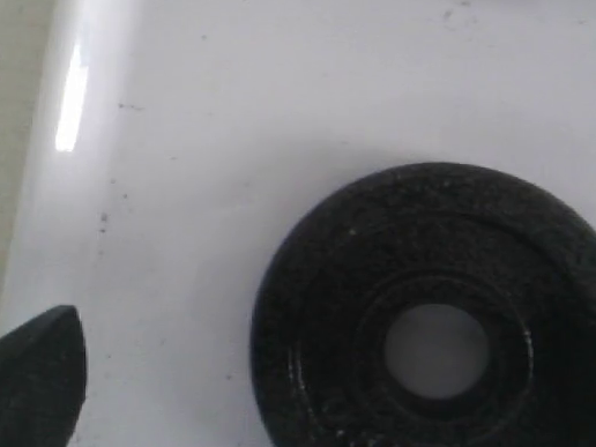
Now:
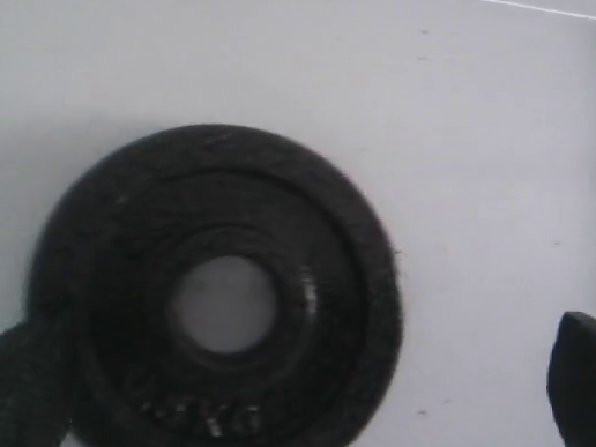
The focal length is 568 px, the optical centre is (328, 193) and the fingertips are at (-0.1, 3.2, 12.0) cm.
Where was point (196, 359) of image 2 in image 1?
[394, 403]
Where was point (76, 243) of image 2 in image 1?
[304, 266]
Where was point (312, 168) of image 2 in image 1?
[558, 225]
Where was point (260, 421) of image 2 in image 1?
out of view
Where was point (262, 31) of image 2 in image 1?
[531, 64]
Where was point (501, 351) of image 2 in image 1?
out of view
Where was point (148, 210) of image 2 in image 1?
[374, 245]
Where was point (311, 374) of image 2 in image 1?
out of view
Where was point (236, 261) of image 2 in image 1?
[454, 311]
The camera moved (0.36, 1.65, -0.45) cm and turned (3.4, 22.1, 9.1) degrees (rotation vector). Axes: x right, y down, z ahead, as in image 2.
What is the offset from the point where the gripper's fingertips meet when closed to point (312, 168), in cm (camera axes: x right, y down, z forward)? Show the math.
Same point in image 1: (558, 225)
Lens distortion: small
Corrected for the turn = (558, 225) rotated by (-3.4, -22.1, -9.1) degrees = (333, 238)
Parallax in y = 238 - 168 = 70 px
Pixels from centre = 238 - 193 = 45 px
Depth = (focal length * move down - pixels from centre * move ahead) / parallax = (568 * 1.65 - 45 * (-0.45)) / 70 = (937.2 - (-20.25)) / 70 = 957.45 / 70 = 13.7 cm
Right of the camera = (x - centre x) * depth / focal length = (312 - 328) * 13.7 / 568 = -0.4 cm
Down from the camera = (y - centre y) * depth / focal length = (168 - 193) * 13.7 / 568 = -0.6 cm
Offset = (right, down, depth) - fingertips = (-0.4, -0.6, 13.7) - (-0.1, 3.2, 12.0) = (-0.3, -3.8, 1.7) cm
Between the fingers? no
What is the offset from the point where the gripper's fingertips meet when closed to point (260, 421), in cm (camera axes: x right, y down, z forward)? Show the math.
Same point in image 1: out of view, so can't triangulate
Depth ≈ 13.8 cm
Right of the camera = (x - centre x) * depth / focal length = (260 - 328) * 13.8 / 568 = -1.7 cm
Down from the camera = (y - centre y) * depth / focal length = (421 - 193) * 13.8 / 568 = 5.5 cm
Offset = (right, down, depth) - fingertips = (-1.7, 5.5, 13.8) - (-0.1, 3.2, 12.0) = (-1.6, 2.3, 1.8) cm
Between the fingers? no
